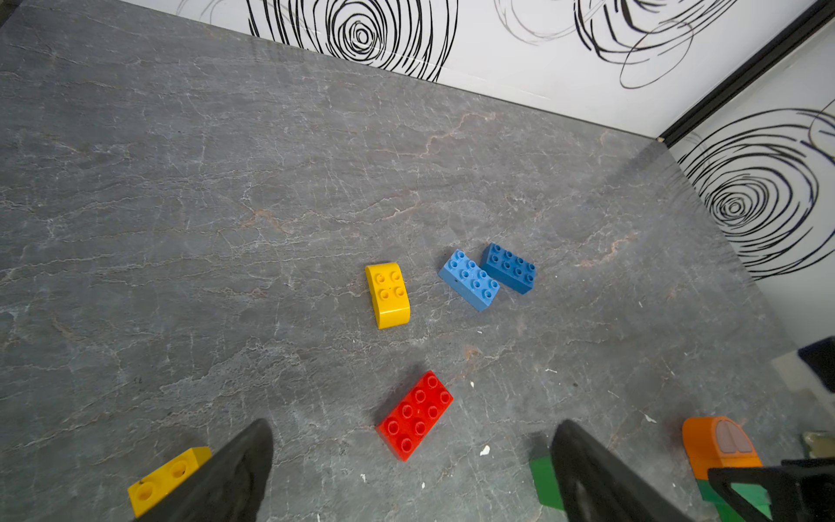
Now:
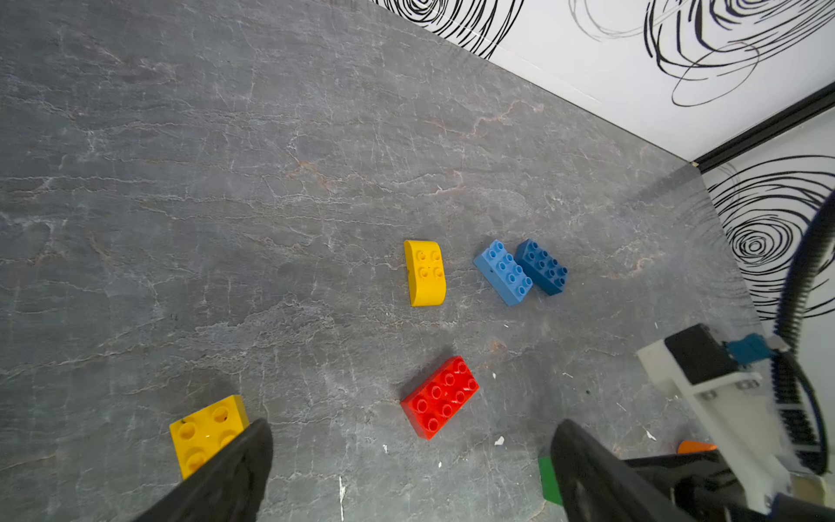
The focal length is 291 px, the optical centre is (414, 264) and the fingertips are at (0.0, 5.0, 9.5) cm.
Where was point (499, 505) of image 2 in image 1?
[492, 518]
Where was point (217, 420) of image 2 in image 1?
[175, 476]
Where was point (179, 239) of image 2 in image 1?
[139, 304]
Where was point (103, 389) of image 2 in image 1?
[69, 463]
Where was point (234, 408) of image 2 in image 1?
[193, 461]
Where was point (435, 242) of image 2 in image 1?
[395, 263]
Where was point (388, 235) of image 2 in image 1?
[348, 264]
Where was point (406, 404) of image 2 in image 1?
[379, 429]
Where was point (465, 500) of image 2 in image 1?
[455, 518]
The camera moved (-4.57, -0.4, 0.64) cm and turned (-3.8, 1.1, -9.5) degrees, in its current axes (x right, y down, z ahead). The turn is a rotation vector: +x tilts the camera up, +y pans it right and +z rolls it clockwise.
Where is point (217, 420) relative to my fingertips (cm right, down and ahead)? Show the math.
Match in image 1: (175, 476)
Lens distortion: small
With the camera's turn undone = (175, 476) rotated by (3.8, -1.1, 9.5) degrees = (146, 410)
Disparity in x = 146 - 217 = -71 px
Pixels from centre = 146 - 414 = -268 px
Depth = (focal length × move right - pixels from centre × move ahead) / disparity = (291 × (-4.57) - (-268) × 0.64) / (-71) = (-1329.87 - (-171.52)) / (-71) = -1158.35 / (-71) = 16.3 cm
Right of the camera ≈ -11.0 cm
Down from the camera ≈ 8.2 cm
Offset = (right, down, depth) - fingertips = (-11.0, 8.2, 16.3) - (0.0, 5.0, 9.5) = (-11.0, 3.2, 6.8) cm
Between the fingers? no
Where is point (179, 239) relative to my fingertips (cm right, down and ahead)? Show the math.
Match in image 1: (139, 304)
Lens distortion: small
With the camera's turn undone = (139, 304) rotated by (3.8, -1.1, 9.5) degrees = (127, 238)
Disparity in x = 127 - 179 = -52 px
Pixels from centre = 127 - 414 = -287 px
Depth = (focal length × move right - pixels from centre × move ahead) / disparity = (291 × (-4.57) - (-287) × 0.64) / (-52) = (-1329.87 - (-183.68)) / (-52) = -1146.19 / (-52) = 22.0 cm
Right of the camera = (x - centre x) × depth / focal length = (179 - 414) × 22.0 / 291 = -17.8 cm
Down from the camera = (y - centre y) × depth / focal length = (239 - 264) × 22.0 / 291 = -1.9 cm
Offset = (right, down, depth) - fingertips = (-17.8, -1.9, 22.0) - (0.0, 5.0, 9.5) = (-17.8, -6.9, 12.5) cm
Between the fingers? no
